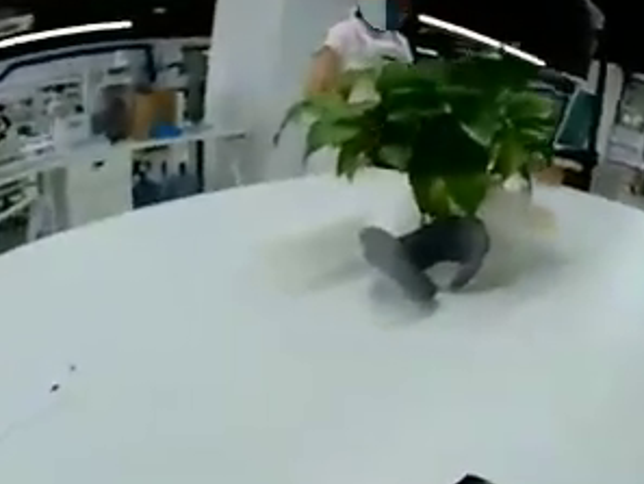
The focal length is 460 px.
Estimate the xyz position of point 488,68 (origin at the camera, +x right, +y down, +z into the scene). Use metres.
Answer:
(0.215, -0.257, 0.594)

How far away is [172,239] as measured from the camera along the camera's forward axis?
76.9 cm

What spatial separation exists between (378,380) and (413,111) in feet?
1.107

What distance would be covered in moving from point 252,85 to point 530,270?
2881mm

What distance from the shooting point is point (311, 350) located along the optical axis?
0.434 m

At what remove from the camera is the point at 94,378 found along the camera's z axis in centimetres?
39.3

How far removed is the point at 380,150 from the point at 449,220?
130mm

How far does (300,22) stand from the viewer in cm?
293.5

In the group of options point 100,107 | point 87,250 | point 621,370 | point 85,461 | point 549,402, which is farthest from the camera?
point 100,107

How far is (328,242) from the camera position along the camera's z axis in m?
0.742

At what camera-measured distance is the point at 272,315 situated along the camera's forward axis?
500 mm

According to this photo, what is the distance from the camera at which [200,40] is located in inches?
200.98

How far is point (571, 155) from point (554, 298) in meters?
1.215

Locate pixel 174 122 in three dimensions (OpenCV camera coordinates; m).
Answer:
(-0.965, -0.779, 2.766)

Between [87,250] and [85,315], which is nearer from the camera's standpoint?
[85,315]

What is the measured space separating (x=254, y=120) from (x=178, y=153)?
69.4 cm

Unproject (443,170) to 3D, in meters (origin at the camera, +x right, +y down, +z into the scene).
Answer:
(0.150, -0.094, 0.571)

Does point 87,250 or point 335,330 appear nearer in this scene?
point 335,330

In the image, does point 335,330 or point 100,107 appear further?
point 100,107

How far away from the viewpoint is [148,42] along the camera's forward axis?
5.183 metres

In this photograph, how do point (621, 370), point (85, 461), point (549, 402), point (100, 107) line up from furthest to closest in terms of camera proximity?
point (100, 107), point (621, 370), point (549, 402), point (85, 461)

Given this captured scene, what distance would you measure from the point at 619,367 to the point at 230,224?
671 mm

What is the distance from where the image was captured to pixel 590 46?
4.917 ft
